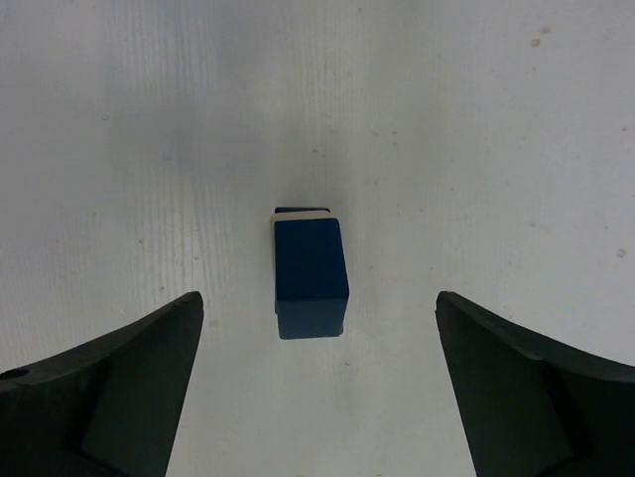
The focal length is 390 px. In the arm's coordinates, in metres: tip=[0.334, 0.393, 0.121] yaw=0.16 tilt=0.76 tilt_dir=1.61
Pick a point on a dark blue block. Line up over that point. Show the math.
Dark blue block: at (312, 280)
Where the gripper would land: (316, 277)
Error right in the image ≈ -0.002 m
Error up in the image ≈ -0.002 m
Image right, in the arm's axes = (cos(yaw), sin(yaw)) = (cos(0.16), sin(0.16)) = (0.987, 0.159)
Image up, in the arm's axes = (-sin(yaw), cos(yaw)) = (-0.159, 0.987)
Move = error right · image right + error up · image up = -0.002 · (0.987, 0.159) + (-0.002) · (-0.159, 0.987) = (-0.002, -0.002) m
Target = tip + move = (0.334, 0.393) + (-0.002, -0.002) = (0.332, 0.391) m
Distance to move = √((-0.002)² + (-0.002)²) = 0.003 m
Lined up already (within 0.02 m)? 0.003 < 0.02, so yes
